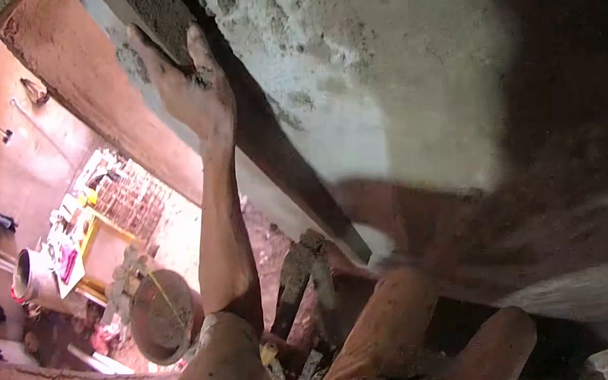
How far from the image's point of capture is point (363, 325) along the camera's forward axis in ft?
1.936

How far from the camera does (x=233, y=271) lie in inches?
13.87

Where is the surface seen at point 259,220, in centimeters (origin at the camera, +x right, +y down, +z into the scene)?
(-36.5, 24.5, 253.5)

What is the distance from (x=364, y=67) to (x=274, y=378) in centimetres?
79.1

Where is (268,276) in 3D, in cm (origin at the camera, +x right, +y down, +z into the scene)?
(-29.9, 69.9, 246.9)

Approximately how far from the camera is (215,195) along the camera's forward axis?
34.4 cm

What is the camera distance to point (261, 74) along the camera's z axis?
1.181 feet

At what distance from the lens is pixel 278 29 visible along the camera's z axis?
0.954 ft

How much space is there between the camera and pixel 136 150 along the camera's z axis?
61.79 inches

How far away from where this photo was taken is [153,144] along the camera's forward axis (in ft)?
5.359

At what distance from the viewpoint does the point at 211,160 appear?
1.111ft

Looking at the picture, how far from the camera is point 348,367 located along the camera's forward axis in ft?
1.726

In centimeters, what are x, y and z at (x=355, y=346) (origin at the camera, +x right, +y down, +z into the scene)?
(9.5, 31.2, 56.0)
